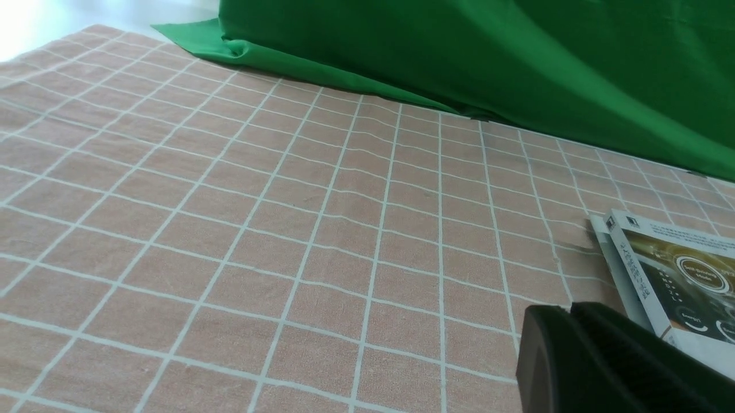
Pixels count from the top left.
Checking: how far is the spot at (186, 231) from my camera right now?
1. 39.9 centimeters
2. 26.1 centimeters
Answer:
1.
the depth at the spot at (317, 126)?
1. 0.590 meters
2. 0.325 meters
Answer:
1.
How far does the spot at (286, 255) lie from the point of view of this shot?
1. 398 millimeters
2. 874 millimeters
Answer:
1.
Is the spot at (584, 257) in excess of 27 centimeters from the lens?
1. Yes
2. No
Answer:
1.
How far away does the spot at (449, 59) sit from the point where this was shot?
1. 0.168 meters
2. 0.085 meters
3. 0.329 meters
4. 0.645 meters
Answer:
4.
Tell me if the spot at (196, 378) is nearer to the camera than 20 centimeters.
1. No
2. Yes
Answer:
1.
